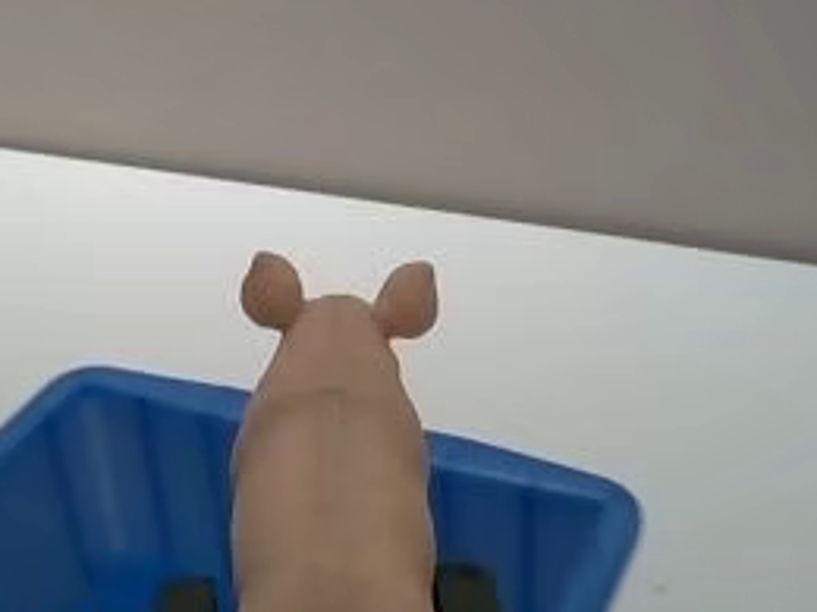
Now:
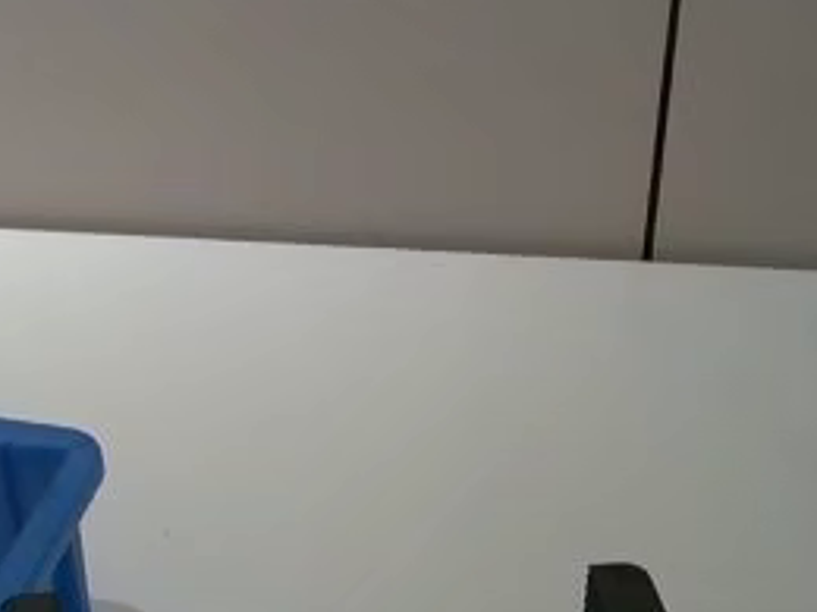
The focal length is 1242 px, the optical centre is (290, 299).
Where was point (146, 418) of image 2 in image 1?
[627, 447]
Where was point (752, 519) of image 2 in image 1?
out of view
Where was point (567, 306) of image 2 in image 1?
out of view
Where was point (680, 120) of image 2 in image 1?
out of view
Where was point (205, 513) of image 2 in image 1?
[703, 568]
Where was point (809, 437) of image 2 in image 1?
out of view
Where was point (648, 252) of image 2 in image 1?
out of view
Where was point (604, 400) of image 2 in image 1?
out of view
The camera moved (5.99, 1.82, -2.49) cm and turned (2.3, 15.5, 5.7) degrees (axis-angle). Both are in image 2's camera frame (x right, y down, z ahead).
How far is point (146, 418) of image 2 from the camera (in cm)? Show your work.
Match in image 1: (627, 447)
Lens distortion: small
Without the rotation = (627, 447) rotated by (-2.3, -15.5, -5.7) degrees = (299, 475)
Disparity in x = 299 - 146 = 153 px
Pixels from centre = 299 - 290 = 9 px
Depth = (focal length * move right - pixels from centre * move ahead) / disparity = (1242 * 5.99 - 9 * (-2.49)) / 153 = (7439.58 - (-22.41)) / 153 = 7461.99 / 153 = 48.8 cm
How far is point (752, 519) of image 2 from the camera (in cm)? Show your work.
Match in image 1: out of view, so can't triangulate
Depth by eye: about 42.0 cm
